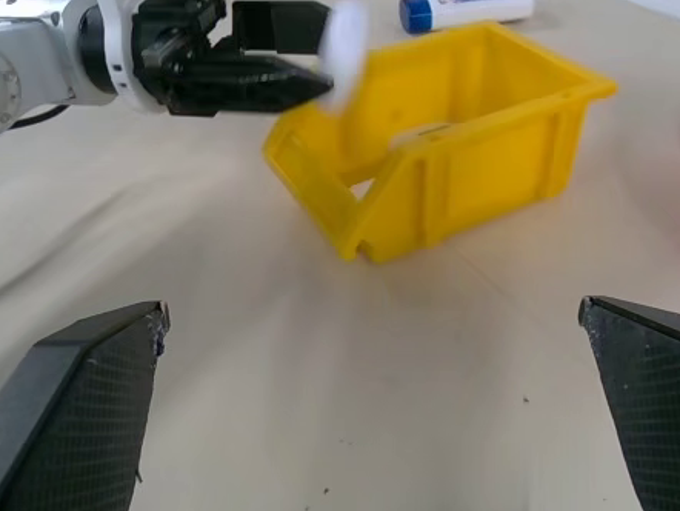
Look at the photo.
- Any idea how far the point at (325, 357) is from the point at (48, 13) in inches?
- 8.7in
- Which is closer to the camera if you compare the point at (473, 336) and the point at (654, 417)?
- The point at (654, 417)
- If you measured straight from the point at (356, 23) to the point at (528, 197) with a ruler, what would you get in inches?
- 5.8in
